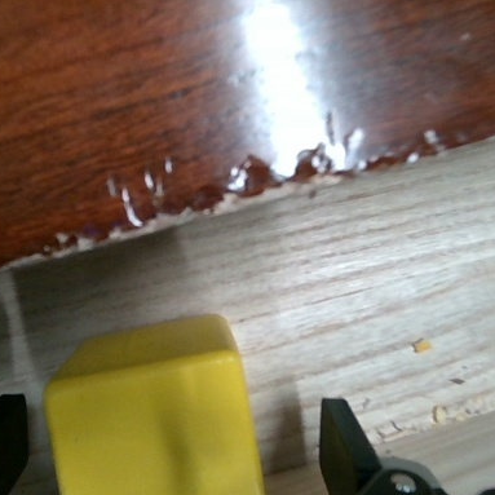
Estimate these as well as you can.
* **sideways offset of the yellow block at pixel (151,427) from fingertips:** Left by 0.004 m.
